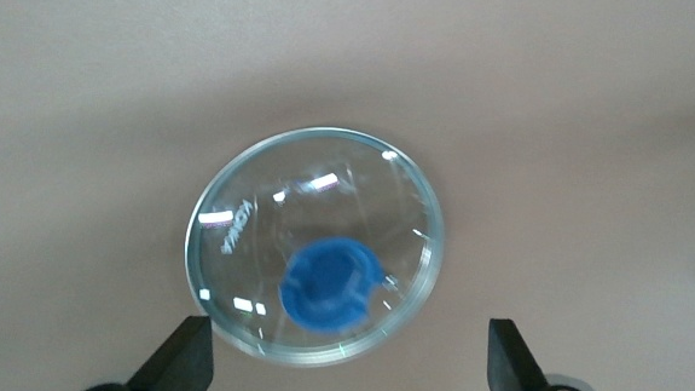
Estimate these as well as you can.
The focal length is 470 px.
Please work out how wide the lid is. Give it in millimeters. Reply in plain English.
The physical width of the lid comes out to 173 mm.

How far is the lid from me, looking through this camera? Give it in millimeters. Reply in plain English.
In camera coordinates, the lid has a depth of 268 mm.

